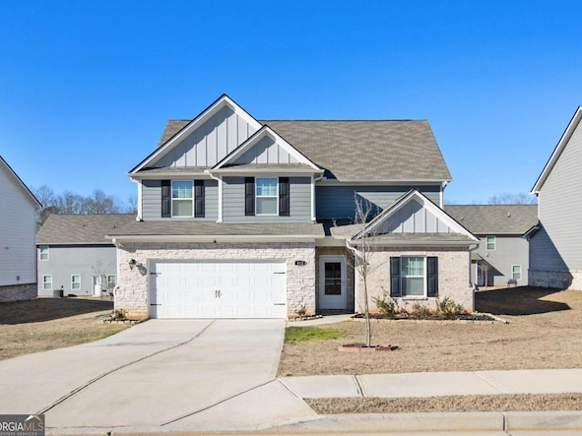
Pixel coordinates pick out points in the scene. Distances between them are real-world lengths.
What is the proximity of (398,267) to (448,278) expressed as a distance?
1.86 m

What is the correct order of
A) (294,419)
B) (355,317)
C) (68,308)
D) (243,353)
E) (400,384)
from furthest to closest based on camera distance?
(68,308) > (355,317) > (243,353) > (400,384) > (294,419)

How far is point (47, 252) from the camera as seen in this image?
42013 millimetres

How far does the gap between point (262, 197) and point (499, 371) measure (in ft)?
41.7

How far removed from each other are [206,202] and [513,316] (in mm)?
12579

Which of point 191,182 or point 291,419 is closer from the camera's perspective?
point 291,419

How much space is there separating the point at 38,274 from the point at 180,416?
39.5 metres

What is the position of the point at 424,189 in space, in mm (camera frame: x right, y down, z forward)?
(5760, -1230, 22326)

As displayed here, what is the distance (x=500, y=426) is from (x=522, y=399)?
1.00 metres

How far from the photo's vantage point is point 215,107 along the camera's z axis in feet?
70.3

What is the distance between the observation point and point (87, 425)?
6953mm

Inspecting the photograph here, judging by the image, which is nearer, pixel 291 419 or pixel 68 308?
pixel 291 419

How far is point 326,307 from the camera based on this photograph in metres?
20.8

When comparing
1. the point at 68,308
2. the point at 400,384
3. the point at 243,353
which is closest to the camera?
the point at 400,384

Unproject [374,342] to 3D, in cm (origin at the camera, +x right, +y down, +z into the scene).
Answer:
(213, 319, 1324)

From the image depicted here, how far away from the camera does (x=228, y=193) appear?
20490 mm

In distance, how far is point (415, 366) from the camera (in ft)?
32.8

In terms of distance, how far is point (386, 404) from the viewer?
7.40 m

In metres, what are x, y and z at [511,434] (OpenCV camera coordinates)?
(2.84, 2.78, 6.66)

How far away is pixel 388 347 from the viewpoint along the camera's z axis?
39.9 feet

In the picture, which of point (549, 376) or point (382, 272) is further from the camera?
point (382, 272)

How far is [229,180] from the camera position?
2046 cm

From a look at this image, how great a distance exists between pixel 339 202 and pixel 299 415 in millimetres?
15751
